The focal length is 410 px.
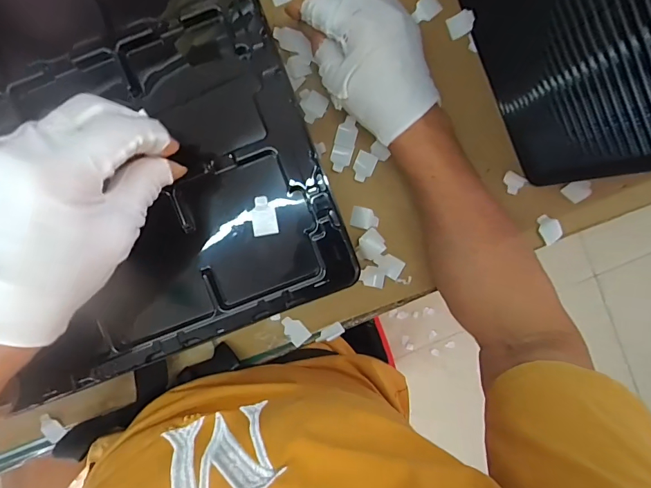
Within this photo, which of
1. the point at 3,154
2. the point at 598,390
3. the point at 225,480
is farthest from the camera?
the point at 598,390

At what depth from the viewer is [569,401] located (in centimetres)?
25.5

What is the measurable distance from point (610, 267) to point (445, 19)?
62.1 cm

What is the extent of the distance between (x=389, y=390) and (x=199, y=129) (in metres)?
0.295

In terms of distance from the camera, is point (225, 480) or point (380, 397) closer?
point (225, 480)

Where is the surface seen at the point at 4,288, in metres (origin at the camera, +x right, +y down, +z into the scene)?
(-0.152, 0.021, 0.192)

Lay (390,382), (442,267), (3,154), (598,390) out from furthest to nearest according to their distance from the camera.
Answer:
1. (390,382)
2. (442,267)
3. (598,390)
4. (3,154)

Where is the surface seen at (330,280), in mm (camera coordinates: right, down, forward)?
(3, 26, 292)

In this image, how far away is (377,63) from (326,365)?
0.260 metres

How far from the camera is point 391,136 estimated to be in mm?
302

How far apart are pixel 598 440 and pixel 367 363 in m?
0.201

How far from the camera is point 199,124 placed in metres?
0.316

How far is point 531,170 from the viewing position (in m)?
0.342

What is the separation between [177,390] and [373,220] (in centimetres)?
21.2

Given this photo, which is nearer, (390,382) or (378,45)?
(378,45)

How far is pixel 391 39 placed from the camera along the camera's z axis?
27.6cm

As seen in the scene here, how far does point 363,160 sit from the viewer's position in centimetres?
35.1

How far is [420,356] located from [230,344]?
31.45 inches

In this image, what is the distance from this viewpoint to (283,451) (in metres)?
0.223

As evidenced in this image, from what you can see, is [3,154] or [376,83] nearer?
[3,154]

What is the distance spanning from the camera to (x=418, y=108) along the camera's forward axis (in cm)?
28.8

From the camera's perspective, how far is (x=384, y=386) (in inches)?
15.61

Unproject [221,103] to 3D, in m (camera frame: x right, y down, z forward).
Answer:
(-0.079, -0.107, 0.312)
